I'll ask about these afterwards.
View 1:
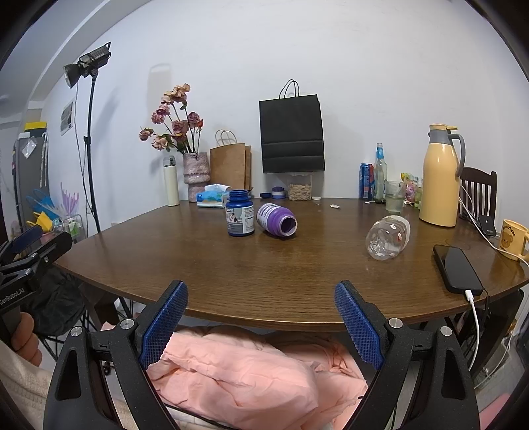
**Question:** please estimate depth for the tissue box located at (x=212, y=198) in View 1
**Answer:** Approx. 0.764 m

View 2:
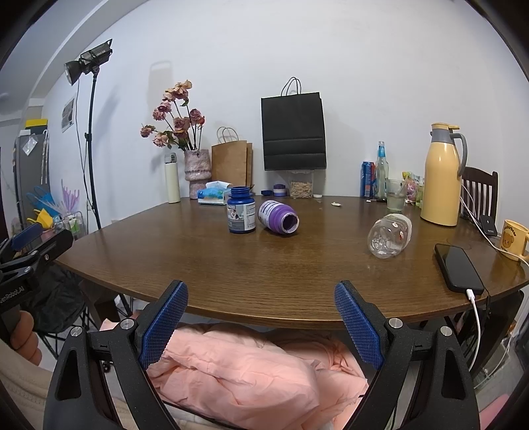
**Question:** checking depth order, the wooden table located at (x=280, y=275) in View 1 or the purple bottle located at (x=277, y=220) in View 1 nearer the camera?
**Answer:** The wooden table

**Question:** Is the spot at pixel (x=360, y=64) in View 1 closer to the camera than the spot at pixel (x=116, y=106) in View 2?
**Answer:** Yes

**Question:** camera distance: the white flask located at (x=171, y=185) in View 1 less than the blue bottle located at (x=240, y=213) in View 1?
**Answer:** No

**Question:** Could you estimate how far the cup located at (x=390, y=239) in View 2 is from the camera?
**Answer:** Approx. 0.289 m

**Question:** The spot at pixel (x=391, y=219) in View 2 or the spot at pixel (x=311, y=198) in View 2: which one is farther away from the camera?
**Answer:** The spot at pixel (x=311, y=198) in View 2

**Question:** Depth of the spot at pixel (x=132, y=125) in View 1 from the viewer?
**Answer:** Approx. 1.005 m

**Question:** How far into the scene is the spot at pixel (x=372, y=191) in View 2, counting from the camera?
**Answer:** Approx. 0.811 m

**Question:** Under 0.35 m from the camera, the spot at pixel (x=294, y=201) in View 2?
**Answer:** No

